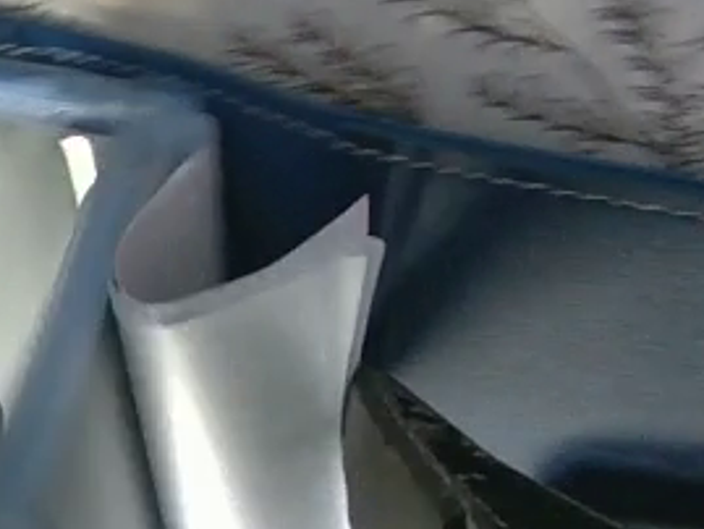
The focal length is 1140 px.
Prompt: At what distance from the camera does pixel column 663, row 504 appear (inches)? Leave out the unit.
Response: 6.6

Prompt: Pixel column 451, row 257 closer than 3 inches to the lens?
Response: no

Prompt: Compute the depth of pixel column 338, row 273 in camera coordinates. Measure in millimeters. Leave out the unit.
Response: 134

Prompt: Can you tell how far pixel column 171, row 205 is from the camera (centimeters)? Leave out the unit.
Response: 13.9

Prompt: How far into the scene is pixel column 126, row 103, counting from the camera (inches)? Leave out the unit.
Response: 5.6

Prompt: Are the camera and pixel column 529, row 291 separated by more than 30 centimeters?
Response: no

